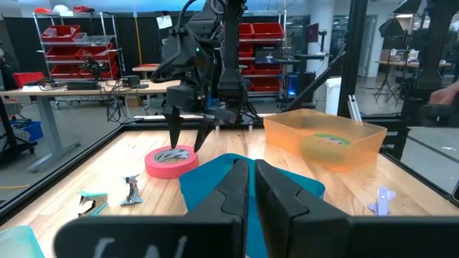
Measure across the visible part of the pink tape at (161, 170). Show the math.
Actual size ≈ 10.8 cm
Opposite edges: (146, 165), (197, 158)
Size in pixels = √((197 - 146)² + (165 - 158)²) = 51 px
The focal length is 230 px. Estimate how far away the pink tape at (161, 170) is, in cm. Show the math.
Depth = focal length × actual size / size in pixels = 230 × 10.8 / 51 = 48.7 cm
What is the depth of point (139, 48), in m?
4.339
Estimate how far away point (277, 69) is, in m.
4.184
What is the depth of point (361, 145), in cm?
48.7
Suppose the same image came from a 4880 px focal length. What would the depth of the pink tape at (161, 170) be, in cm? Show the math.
Depth = focal length × actual size / size in pixels = 4880 × 10.8 / 51 = 1033.4 cm
